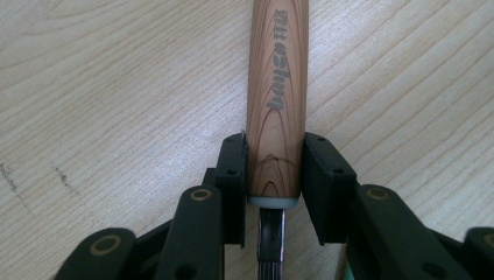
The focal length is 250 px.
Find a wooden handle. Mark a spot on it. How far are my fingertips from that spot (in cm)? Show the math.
Where the fingertips would meet: at (268, 156), depth ~ 11.4 cm
Wooden handle: at (280, 19), depth ~ 8.8 cm
Ahead = object depth - fingertip depth = 8.8 - 11.4 = -2.6 cm
Right of the fingertips ~ 0.2 cm
Down from the fingertips ~ -4.9 cm
Total distance = sqrt(ahead**2 + right**2 + down**2) = sqrt((-2.6)**2 + 0.2**2 + (-4.9)**2) = 5.6 cm
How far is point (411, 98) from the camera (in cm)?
11.2
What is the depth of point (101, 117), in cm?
11.6
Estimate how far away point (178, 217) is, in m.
0.062
